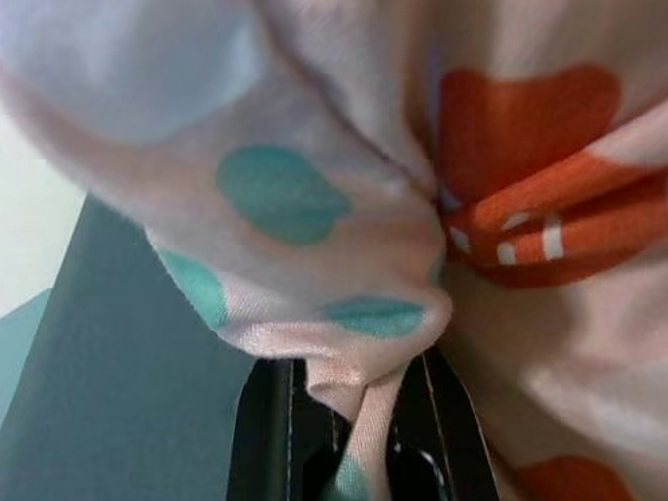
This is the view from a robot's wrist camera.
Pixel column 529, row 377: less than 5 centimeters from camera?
no
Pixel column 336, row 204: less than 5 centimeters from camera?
no
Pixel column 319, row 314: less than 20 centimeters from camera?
yes
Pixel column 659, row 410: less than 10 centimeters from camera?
yes
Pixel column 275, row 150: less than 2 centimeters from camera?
no
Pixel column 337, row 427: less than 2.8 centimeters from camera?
no
